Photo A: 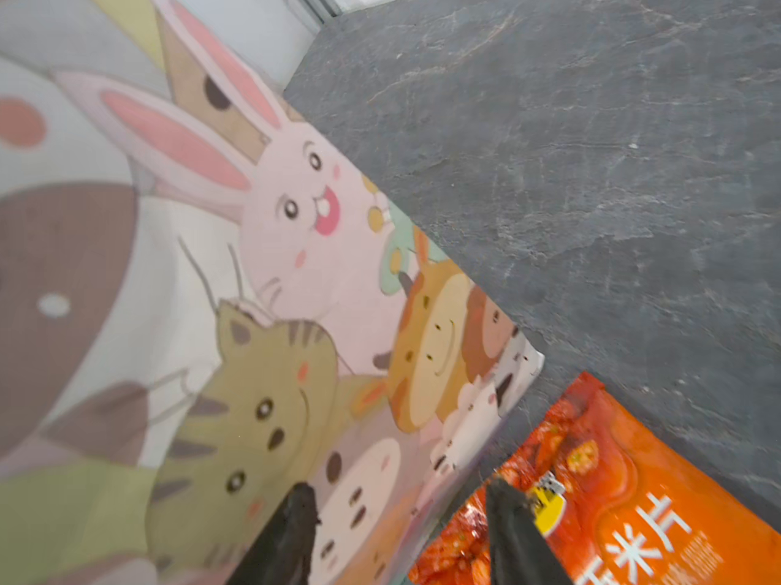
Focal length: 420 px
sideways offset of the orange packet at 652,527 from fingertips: 106 mm right.
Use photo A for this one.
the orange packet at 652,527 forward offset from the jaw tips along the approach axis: 44 mm.
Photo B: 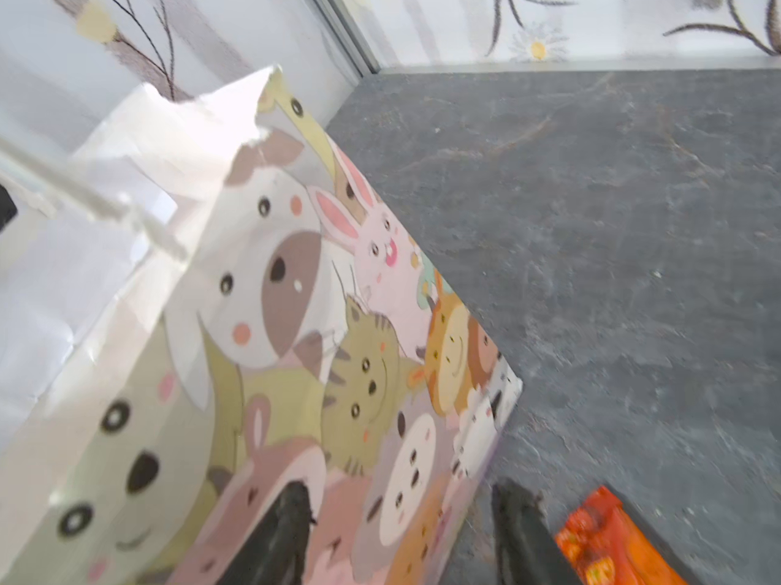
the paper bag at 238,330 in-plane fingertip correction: 43 mm left; 21 mm up.
